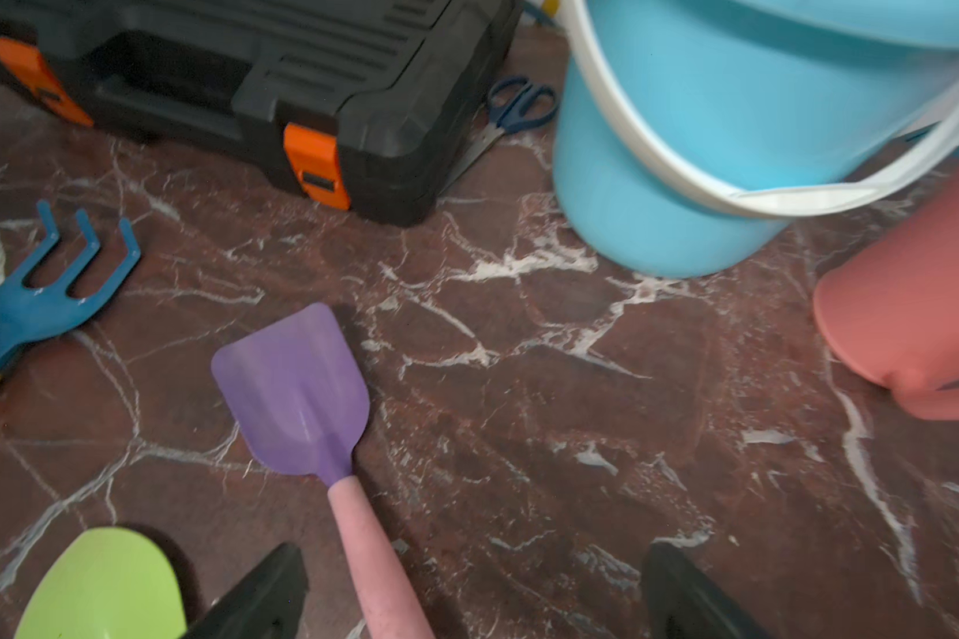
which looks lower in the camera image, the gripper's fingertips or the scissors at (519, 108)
the gripper's fingertips
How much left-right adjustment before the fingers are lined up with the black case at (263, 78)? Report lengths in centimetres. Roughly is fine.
left 14 centimetres
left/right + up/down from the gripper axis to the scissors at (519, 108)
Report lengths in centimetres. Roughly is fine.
right 4 centimetres, then up 11 centimetres
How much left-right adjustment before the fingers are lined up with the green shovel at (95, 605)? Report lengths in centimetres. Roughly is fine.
left 19 centimetres
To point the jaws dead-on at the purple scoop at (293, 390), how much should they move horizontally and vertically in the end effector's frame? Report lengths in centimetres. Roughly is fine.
left 11 centimetres, then down 4 centimetres
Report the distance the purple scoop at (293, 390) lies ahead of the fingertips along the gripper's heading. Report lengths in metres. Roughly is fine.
~0.13 metres
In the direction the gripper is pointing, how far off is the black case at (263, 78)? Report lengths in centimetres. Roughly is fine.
~23 centimetres
